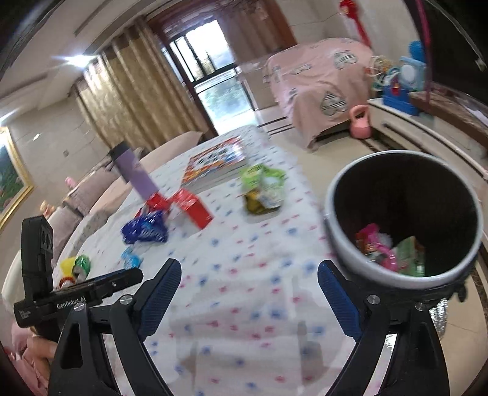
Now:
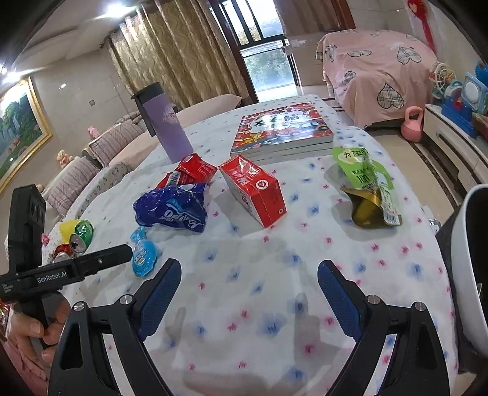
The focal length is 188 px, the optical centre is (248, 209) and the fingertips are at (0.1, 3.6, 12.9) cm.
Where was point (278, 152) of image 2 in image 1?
[212, 180]
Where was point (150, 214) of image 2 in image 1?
[132, 235]
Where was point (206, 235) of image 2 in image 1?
[168, 242]
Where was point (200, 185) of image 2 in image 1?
[159, 211]
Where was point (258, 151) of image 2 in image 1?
[199, 182]
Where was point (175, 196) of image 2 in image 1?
[146, 220]
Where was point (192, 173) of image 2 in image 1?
[156, 206]
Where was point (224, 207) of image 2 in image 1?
[178, 223]
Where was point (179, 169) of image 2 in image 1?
[147, 204]
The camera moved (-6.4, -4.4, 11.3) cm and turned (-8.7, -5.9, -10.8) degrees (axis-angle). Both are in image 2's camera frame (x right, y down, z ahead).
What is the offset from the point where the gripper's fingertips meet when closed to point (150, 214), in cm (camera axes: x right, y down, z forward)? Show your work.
Same point in image 1: (132, 235)
Lens distortion: significant, but it mostly cancels in the depth
Corrected for the turn = (132, 235) rotated by (8.7, 5.9, 10.8) degrees = (157, 187)
Disparity in y = 187 - 214 = -27 px
Pixels from centre = 187 - 209 = -22 px
Depth = (focal length * move down - pixels from centre * move ahead) / disparity = (188 * (-4.4) - (-22) * 11.3) / (-27) = (-827.2 - (-248.6)) / (-27) = -578.6 / (-27) = 21.4 cm
Right of the camera ≈ -12.2 cm
Down from the camera ≈ 0.7 cm
Offset = (right, down, depth) - fingertips = (-12.2, 0.7, 21.4) - (0.1, 3.6, 12.9) = (-12.3, -2.9, 8.5) cm
Between the fingers? no
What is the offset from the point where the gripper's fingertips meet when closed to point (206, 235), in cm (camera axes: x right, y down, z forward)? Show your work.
Same point in image 1: (168, 242)
Lens distortion: small
Corrected for the turn = (168, 242) rotated by (8.7, 5.9, 10.8) degrees = (189, 200)
Disparity in y = 200 - 235 = -35 px
Pixels from centre = 200 - 209 = -9 px
Depth = (focal length * move down - pixels from centre * move ahead) / disparity = (188 * (-4.4) - (-9) * 11.3) / (-35) = (-827.2 - (-101.7)) / (-35) = -725.5 / (-35) = 20.7 cm
Right of the camera ≈ -4.7 cm
Down from the camera ≈ 3.0 cm
Offset = (right, down, depth) - fingertips = (-4.7, 3.0, 20.7) - (0.1, 3.6, 12.9) = (-4.8, -0.6, 7.8) cm
Between the fingers? no
